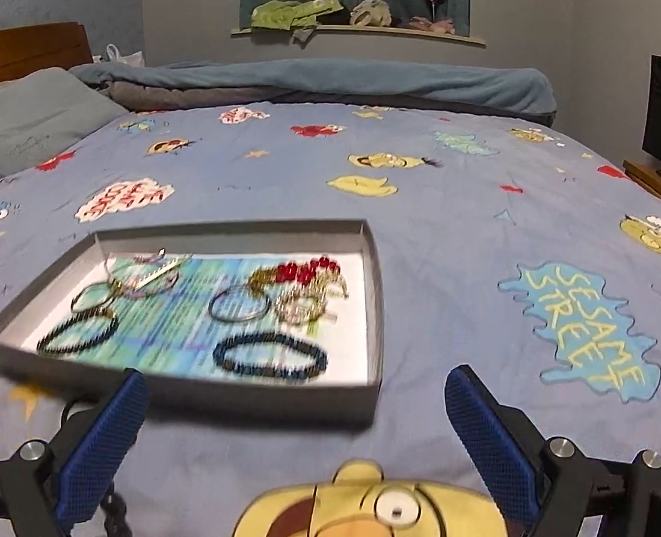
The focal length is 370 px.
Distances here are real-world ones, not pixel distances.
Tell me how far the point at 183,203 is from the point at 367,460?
422mm

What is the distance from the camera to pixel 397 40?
6.500 ft

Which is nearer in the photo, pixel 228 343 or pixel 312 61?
pixel 228 343

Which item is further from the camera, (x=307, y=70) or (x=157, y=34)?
(x=157, y=34)

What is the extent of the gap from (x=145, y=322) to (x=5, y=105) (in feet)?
3.601

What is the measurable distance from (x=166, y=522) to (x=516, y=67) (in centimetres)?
265.7

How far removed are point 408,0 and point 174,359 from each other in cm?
303.5

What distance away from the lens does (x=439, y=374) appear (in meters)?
0.219

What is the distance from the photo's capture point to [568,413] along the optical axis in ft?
0.619

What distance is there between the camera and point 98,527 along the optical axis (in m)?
0.136

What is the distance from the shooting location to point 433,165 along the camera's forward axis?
60.0 centimetres

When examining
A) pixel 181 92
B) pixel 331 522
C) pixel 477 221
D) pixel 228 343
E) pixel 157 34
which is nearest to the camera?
pixel 331 522

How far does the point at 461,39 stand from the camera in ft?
6.274

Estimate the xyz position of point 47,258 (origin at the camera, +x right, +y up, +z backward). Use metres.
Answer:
(-0.346, 0.013, -0.359)

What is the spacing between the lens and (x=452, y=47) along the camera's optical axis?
1.956 m

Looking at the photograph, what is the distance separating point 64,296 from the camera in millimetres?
292

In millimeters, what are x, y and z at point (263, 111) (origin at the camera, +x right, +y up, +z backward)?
(-197, 479, -1045)

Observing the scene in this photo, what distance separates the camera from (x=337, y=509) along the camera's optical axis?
0.507 feet

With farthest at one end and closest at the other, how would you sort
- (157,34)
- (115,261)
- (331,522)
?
1. (157,34)
2. (115,261)
3. (331,522)

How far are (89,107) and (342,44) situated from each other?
1618mm

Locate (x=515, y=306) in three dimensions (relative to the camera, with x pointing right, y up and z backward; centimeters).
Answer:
(15.4, -3.1, -28.0)

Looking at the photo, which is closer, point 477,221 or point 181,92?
point 477,221
